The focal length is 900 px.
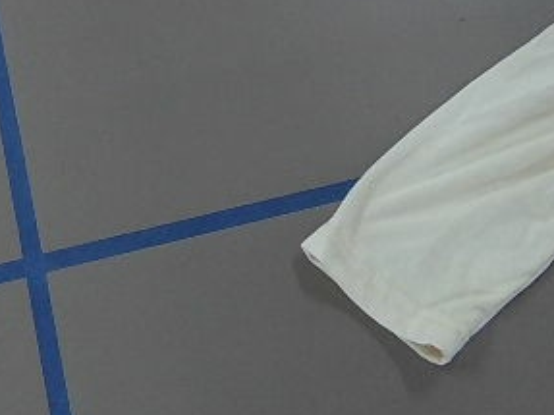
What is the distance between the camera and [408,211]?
47.7 cm

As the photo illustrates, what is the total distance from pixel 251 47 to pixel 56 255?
0.507ft

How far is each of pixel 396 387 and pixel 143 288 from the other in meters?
0.14

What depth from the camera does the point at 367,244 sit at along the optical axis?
471mm

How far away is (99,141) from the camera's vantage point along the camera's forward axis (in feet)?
1.57

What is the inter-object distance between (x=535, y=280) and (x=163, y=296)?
0.19 m

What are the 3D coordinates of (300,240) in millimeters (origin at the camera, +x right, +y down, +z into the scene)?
(12, 17, 474)

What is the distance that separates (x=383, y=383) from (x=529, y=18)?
0.22 metres

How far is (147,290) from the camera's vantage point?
46.4 centimetres

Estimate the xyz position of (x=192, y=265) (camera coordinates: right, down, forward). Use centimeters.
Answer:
(-4.4, 3.0, 46.8)

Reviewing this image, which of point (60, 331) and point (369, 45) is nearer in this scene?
point (60, 331)

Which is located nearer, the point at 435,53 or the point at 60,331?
the point at 60,331

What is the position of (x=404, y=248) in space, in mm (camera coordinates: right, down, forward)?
(66, 21, 473)

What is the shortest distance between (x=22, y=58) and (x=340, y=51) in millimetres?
176

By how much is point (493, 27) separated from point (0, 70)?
276 millimetres

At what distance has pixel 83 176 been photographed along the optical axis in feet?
1.56

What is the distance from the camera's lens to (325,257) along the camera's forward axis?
18.29 inches

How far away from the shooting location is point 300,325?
1.524 feet

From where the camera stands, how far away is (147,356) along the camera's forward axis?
45.7 cm

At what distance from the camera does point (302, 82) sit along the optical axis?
492 millimetres
